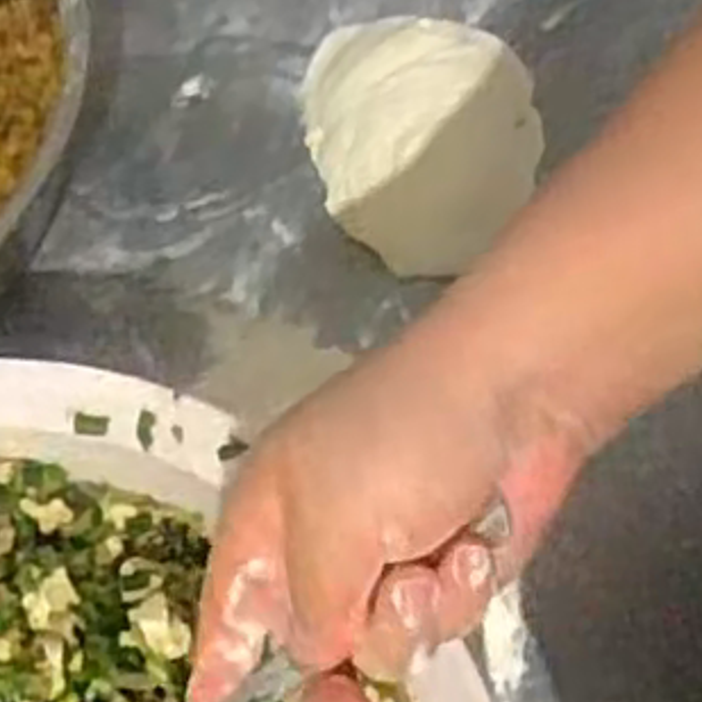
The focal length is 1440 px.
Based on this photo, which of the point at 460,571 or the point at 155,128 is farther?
the point at 155,128

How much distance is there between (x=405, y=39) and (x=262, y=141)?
0.08 m

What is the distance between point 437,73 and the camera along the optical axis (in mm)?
660

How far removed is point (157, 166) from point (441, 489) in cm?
38.0

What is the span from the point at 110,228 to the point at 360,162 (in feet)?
0.41

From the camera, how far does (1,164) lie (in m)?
0.64

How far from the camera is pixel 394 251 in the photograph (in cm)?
65.1

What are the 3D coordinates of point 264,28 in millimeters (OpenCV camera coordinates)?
(-44, -163, 733)

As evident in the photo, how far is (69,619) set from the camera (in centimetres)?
45.9

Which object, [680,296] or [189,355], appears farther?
[189,355]

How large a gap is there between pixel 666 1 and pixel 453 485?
0.43 meters

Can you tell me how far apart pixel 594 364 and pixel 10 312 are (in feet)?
1.19

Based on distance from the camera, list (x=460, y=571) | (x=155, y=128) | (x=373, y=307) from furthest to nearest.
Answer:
(x=155, y=128), (x=373, y=307), (x=460, y=571)

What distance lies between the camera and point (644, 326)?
36.4 centimetres

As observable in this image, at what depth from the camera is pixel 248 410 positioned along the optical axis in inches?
24.84

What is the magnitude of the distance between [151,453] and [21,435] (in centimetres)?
4.9

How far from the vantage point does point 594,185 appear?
0.37 meters

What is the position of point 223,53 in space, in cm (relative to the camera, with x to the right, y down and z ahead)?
(-6.4, -15.0, 73.0)

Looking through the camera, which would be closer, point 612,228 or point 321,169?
point 612,228

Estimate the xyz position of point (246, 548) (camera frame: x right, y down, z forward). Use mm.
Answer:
(-28, 52, 380)

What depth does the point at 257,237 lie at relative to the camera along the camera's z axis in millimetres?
666

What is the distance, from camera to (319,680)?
1.241 ft

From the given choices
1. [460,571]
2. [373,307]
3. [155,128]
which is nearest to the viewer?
[460,571]
